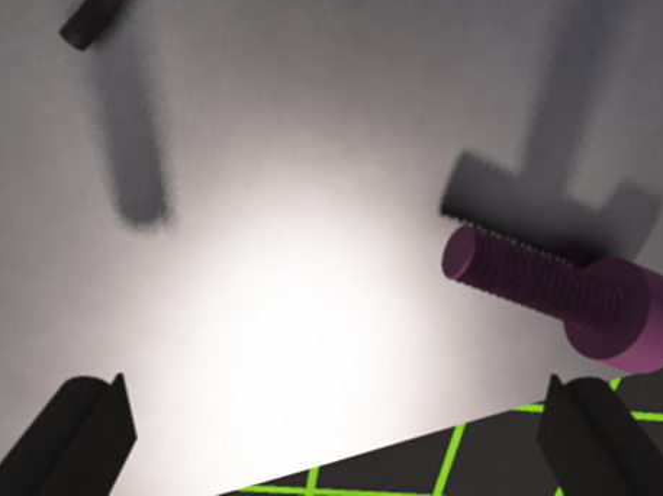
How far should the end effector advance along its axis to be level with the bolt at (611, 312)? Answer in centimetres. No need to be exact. 2
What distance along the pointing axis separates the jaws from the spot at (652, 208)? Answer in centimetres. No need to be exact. 4
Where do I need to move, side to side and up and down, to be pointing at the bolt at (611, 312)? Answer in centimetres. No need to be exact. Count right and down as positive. (7, -1)
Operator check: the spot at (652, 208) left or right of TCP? right
